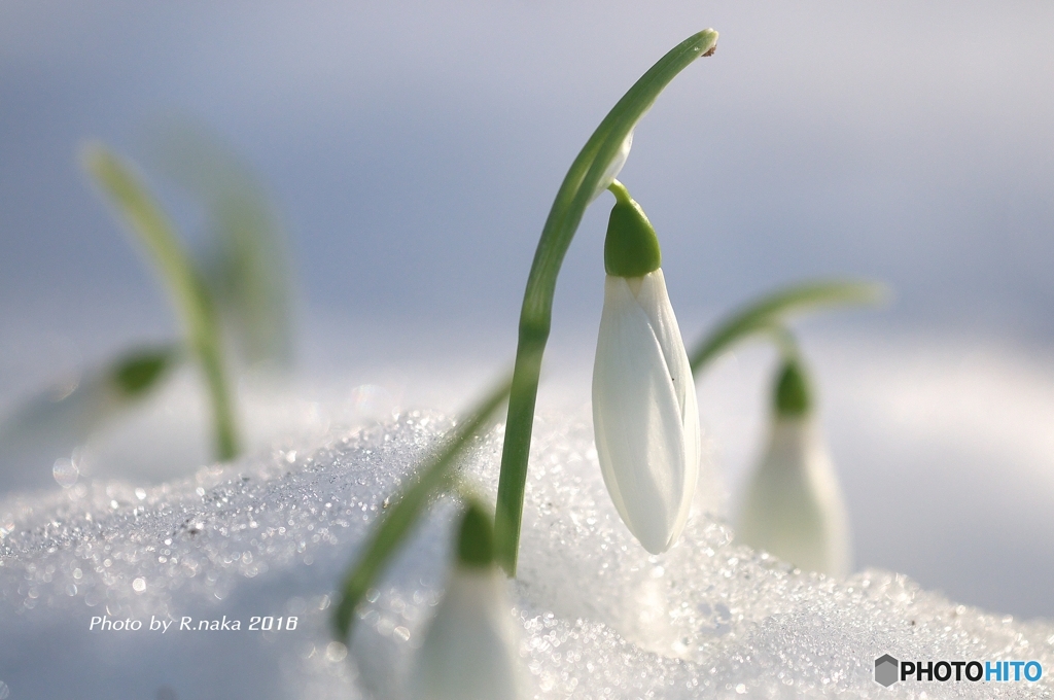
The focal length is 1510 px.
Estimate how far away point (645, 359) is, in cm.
12.2
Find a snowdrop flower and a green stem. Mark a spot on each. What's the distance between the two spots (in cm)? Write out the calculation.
Snowdrop flower: pixel (643, 387), depth ~ 12.2 cm
Green stem: pixel (550, 270), depth ~ 12.2 cm
Gap in the image plane ~ 1.2 cm
Depth gap = 12.2 - 12.2 = 0.0 cm
Total distance = sqrt(gap in the image plane**2 + depth gap**2) = sqrt(1.2**2 + 0.0**2) = 1.2 cm
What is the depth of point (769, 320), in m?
0.169
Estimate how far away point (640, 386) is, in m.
0.122
